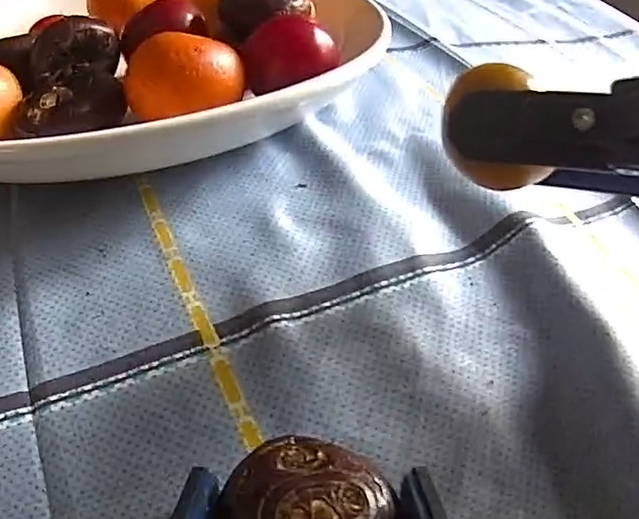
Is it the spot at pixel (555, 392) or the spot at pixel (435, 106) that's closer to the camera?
the spot at pixel (555, 392)
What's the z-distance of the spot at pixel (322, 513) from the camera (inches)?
3.9 inches
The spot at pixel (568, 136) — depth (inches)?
4.6 inches
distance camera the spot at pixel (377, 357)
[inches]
6.1 inches
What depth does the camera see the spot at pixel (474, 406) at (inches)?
5.7 inches
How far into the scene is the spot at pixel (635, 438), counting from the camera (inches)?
5.4 inches
